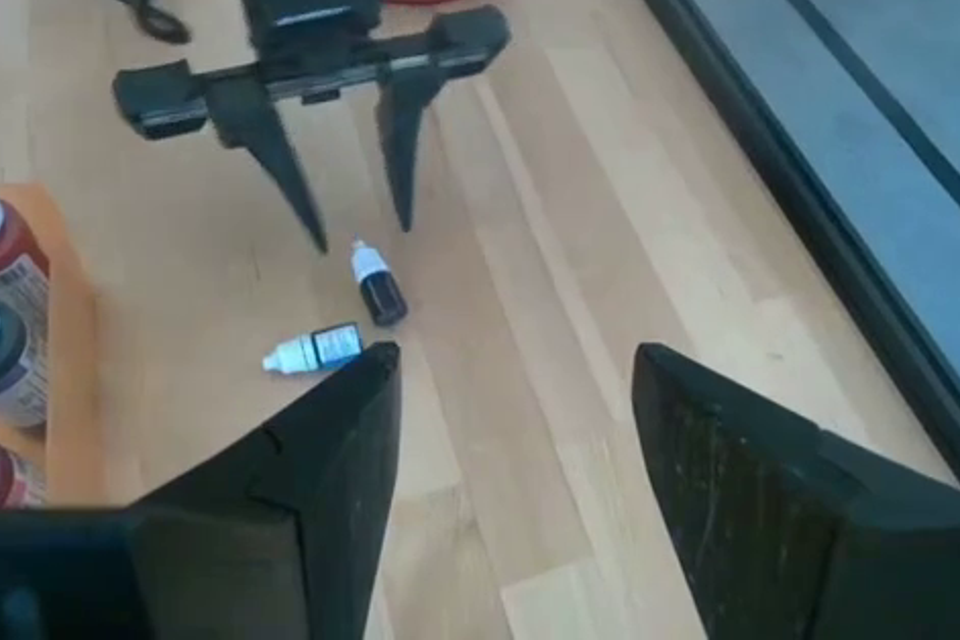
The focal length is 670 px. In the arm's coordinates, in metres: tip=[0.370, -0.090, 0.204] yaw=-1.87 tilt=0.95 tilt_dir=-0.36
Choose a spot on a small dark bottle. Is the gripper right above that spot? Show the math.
Small dark bottle: at (382, 294)
Where the gripper would land: (440, 589)
Error right in the picture ~ -0.033 m
Error up in the picture ~ 0.132 m
Picture right, in the arm's axes = (cos(yaw), sin(yaw)) = (cos(-1.87), sin(-1.87)) = (-0.295, -0.956)
Picture up, in the arm's axes = (-sin(yaw), cos(yaw)) = (0.956, -0.295)
Move = error right * picture right + error up * picture up = -0.033 * (-0.295, -0.956) + 0.132 * (0.956, -0.295) = (0.136, -0.007) m
Target = tip + move = (0.370, -0.090) + (0.136, -0.007) = (0.506, -0.097) m
Length of the move = sqrt(0.136**2 + (-0.007)**2) = 0.136 m
Lined up (within 0.02 m)? 0.136 >= 0.02, so no
